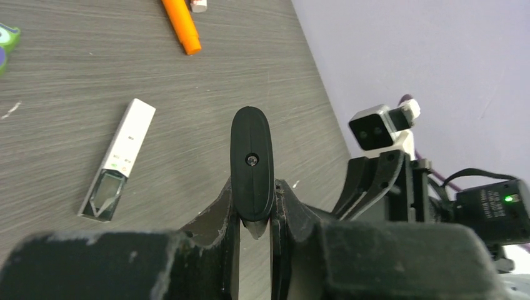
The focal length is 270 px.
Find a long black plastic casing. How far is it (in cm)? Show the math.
Position in the image: (251, 150)
Edges: (252, 107), (252, 221)
Size in pixels = 221 - 107 = 114 px
Physical size ≈ 4.0 cm
Depth = focal length · physical size / size in pixels = 270 · 4.0 / 114 = 9.5 cm
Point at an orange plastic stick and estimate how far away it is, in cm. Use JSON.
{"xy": [182, 25], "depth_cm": 42.7}
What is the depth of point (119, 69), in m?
0.361
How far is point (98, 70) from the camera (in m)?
0.341
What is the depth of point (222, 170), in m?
0.439
